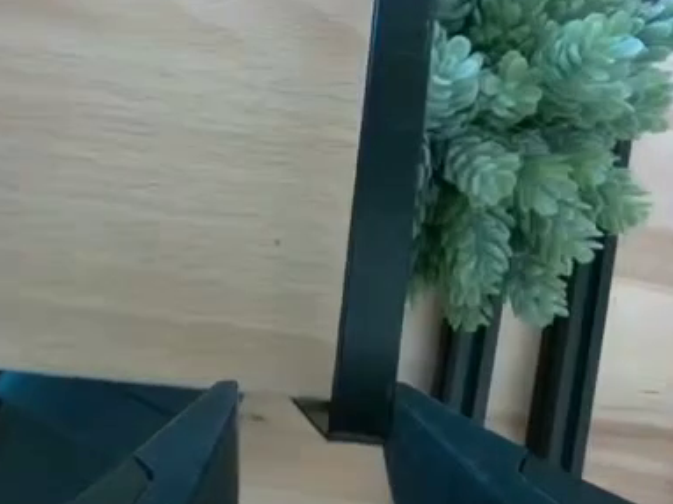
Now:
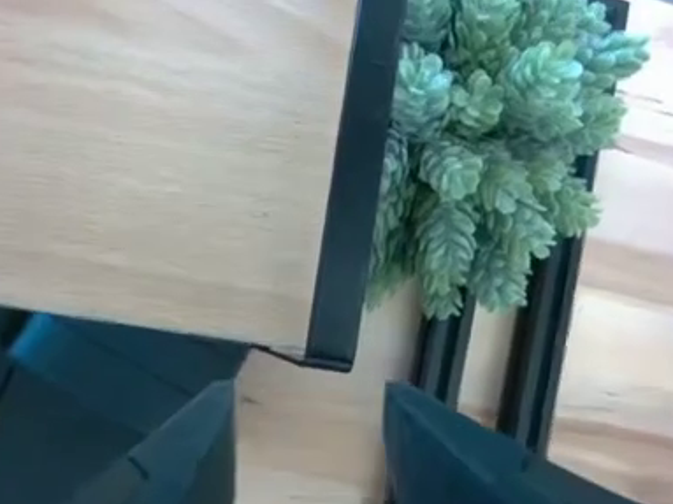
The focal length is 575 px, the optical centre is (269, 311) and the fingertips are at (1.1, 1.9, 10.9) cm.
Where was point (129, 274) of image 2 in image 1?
[118, 322]
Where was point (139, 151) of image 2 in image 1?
[118, 172]
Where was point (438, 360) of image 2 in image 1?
[463, 372]
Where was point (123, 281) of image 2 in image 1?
[112, 330]
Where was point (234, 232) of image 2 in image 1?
[239, 264]
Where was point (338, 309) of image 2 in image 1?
[368, 346]
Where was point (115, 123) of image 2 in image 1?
[85, 140]
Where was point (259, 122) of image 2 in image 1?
[259, 128]
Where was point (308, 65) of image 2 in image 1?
[311, 56]
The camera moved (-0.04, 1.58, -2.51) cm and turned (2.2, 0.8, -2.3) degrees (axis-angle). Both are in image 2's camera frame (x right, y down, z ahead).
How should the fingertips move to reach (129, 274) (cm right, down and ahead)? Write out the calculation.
Match in image 1: (118, 322)
Lens distortion: small
Corrected for the turn = (118, 322) rotated by (-2.2, -0.8, 2.3) degrees = (108, 338)
Disparity in y = 338 − 274 = 64 px
Pixels from centre = 338 − 311 = 27 px
Depth = (focal length × move down − pixels from centre × move ahead) / disparity = (575 × 1.58 − 27 × (-2.51)) / 64 = (908.5 − (-67.77)) / 64 = 976.27 / 64 = 15.3 cm
Right of the camera = (x − centre x) × depth / focal length = (129 − 269) × 15.3 / 575 = -3.7 cm
Down from the camera = (y − centre y) × depth / focal length = (274 − 311) × 15.3 / 575 = -1.0 cm
Offset = (right, down, depth) − fingertips = (-3.7, -1.0, 15.3) − (1.1, 1.9, 10.9) = (-4.8, -2.9, 4.4) cm
Between the fingers? no
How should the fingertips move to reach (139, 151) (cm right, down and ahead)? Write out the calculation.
Match in image 1: (118, 172)
Lens distortion: small
Corrected for the turn = (118, 172) rotated by (-2.2, -0.8, 2.3) degrees = (116, 189)
Disparity in y = 189 − 151 = 38 px
Pixels from centre = 189 − 311 = -122 px
Depth = (focal length × move down − pixels from centre × move ahead) / disparity = (575 × 1.58 − (-122) × (-2.51)) / 38 = (908.5 − 306.22) / 38 = 602.28 / 38 = 15.8 cm
Right of the camera = (x − centre x) × depth / focal length = (139 − 269) × 15.8 / 575 = -3.6 cm
Down from the camera = (y − centre y) × depth / focal length = (151 − 311) × 15.8 / 575 = -4.4 cm
Offset = (right, down, depth) − fingertips = (-3.6, -4.4, 15.8) − (1.1, 1.9, 10.9) = (-4.7, -6.3, 4.9) cm
Between the fingers? no
